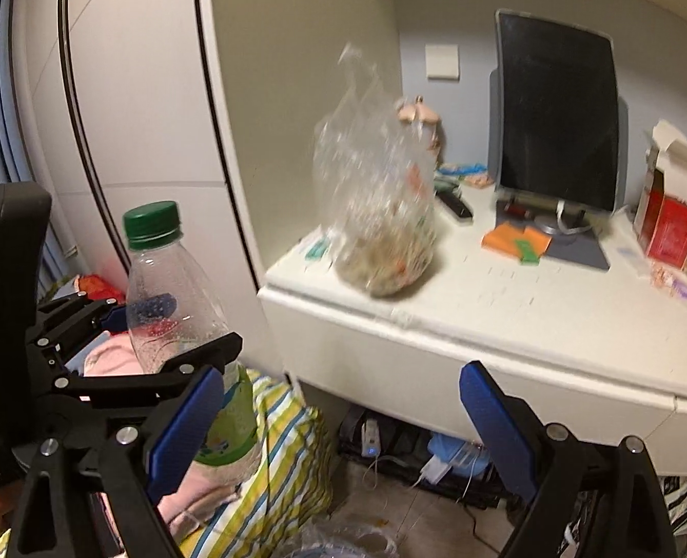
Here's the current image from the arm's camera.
> What is the depth value of the spot at pixel 158,172?
1) 139.8 centimetres 2) 50.0 centimetres 3) 233.7 centimetres 4) 83.6 centimetres
2
> Which is farther away in this picture, the spot at pixel 135,361 or the spot at pixel 237,128?
1) the spot at pixel 237,128 2) the spot at pixel 135,361
2
> which one closer to camera, the spot at pixel 307,301 or the spot at pixel 380,237?
1) the spot at pixel 307,301 2) the spot at pixel 380,237
2
> Tell me the distance from the viewpoint to the spot at pixel 567,104.
1) 34.1 centimetres 2) 19.4 centimetres 3) 60.0 centimetres
1
> More than 28 centimetres between the camera and the spot at pixel 229,182?
1) Yes 2) No
1
